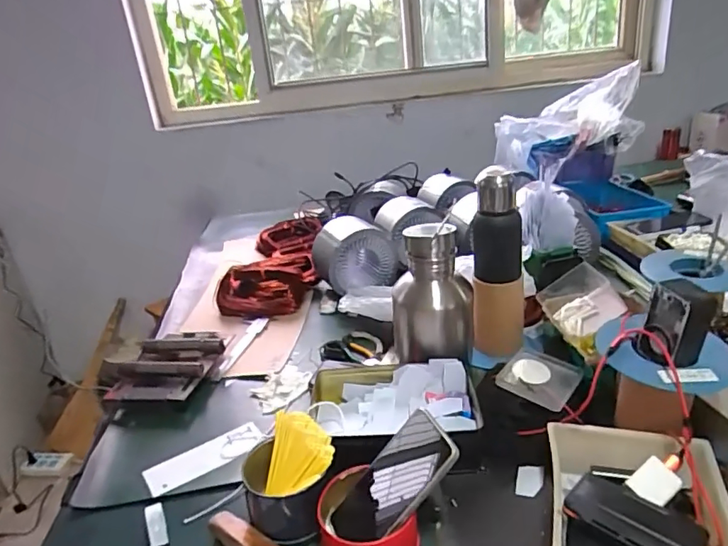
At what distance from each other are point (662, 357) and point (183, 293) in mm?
993

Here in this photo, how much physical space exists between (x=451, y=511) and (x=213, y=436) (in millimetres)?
354

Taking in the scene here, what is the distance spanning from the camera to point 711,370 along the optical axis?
57.5 cm

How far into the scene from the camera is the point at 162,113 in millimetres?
2143

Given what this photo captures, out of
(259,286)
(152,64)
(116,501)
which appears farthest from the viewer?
(152,64)

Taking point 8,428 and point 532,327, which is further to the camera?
point 8,428

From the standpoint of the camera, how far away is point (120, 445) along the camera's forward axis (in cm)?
76.4

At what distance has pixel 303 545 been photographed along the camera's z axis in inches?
22.74

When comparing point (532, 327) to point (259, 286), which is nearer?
point (532, 327)

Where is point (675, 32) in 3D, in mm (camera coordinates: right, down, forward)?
(1333, -1025, 2189)

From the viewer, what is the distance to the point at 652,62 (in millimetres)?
2205

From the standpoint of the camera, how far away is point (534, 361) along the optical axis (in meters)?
0.778

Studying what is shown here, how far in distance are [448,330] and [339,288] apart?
328mm

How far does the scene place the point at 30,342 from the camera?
2.104 meters

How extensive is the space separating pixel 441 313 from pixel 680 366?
0.305 meters

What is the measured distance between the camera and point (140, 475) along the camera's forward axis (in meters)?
0.698

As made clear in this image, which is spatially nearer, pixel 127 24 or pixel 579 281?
pixel 579 281

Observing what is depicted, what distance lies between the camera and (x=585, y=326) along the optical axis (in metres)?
0.793

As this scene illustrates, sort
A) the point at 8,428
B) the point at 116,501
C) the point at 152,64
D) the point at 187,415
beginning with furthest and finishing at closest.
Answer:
the point at 152,64 > the point at 8,428 > the point at 187,415 > the point at 116,501

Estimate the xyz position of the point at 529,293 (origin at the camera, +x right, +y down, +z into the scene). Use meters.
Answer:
(0.298, 0.036, 0.932)

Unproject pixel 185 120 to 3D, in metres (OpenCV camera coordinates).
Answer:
(-0.691, -0.591, 2.067)

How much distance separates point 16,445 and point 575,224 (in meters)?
1.978

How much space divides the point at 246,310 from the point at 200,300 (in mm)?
180
